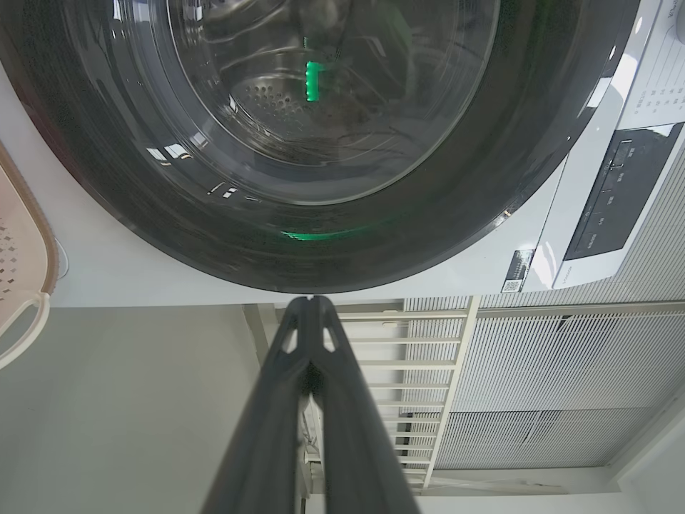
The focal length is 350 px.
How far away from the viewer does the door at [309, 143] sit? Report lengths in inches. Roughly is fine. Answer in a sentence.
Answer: The distance between the lens and the door at [309, 143] is 15 inches.
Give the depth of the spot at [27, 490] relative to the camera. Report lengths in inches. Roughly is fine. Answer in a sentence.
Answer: Looking through the camera, the spot at [27, 490] is about 18 inches away.
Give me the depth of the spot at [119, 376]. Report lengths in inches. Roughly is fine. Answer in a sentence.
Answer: In this image, the depth of the spot at [119, 376] is roughly 28 inches.
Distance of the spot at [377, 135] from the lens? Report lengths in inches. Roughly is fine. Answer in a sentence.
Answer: From the lens, the spot at [377, 135] is about 15 inches away.
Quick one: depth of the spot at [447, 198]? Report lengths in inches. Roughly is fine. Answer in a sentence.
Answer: The depth of the spot at [447, 198] is 15 inches.
